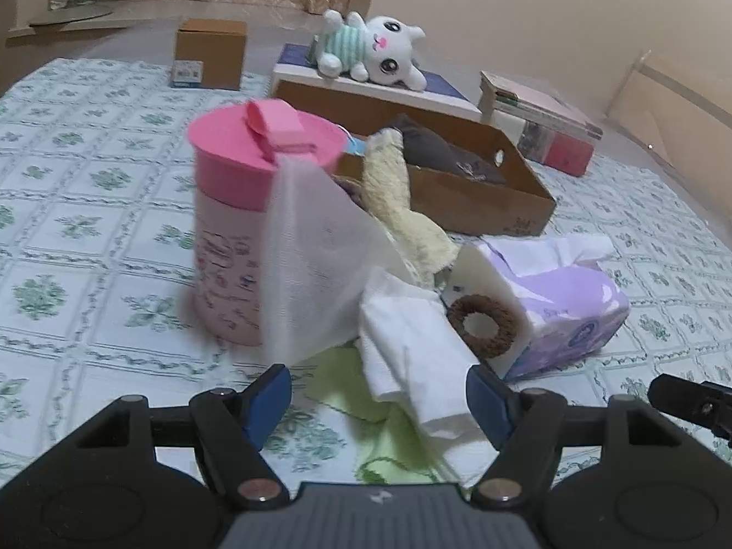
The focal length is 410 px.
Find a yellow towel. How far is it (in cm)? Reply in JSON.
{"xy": [408, 216], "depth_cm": 31.6}
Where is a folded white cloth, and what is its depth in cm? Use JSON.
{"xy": [419, 359], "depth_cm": 20.9}
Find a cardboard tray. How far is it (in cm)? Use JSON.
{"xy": [479, 199], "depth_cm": 41.1}
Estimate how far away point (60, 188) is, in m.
0.315
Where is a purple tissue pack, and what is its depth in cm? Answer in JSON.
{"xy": [562, 304], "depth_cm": 27.2}
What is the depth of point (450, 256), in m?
0.353
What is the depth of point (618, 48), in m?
1.436
